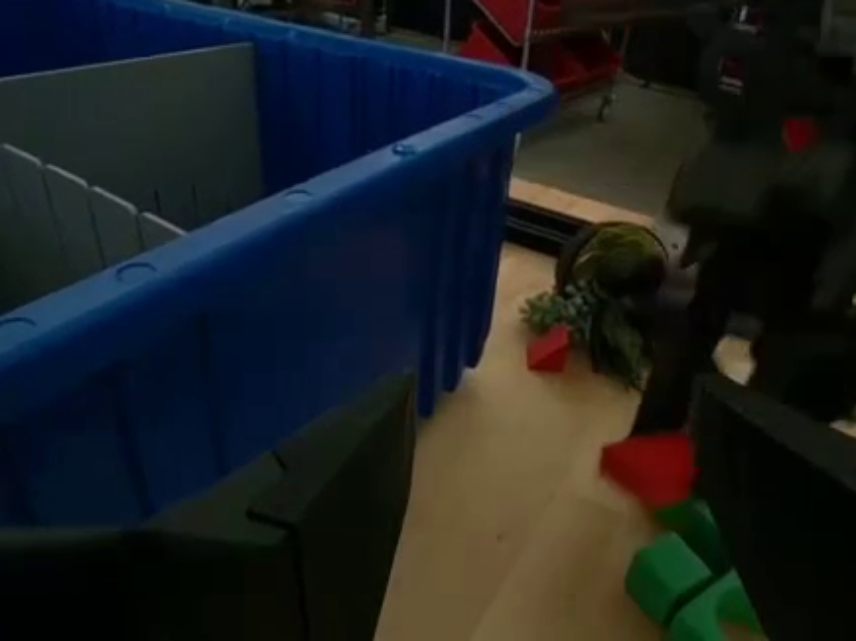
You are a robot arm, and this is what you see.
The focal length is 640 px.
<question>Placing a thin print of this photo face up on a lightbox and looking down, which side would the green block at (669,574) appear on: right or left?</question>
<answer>right</answer>
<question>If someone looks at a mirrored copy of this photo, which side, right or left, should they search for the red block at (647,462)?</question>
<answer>left</answer>
